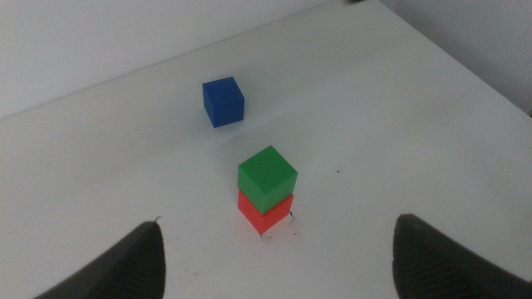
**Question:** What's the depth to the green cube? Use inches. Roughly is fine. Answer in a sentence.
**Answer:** The green cube sits about 17 in away.

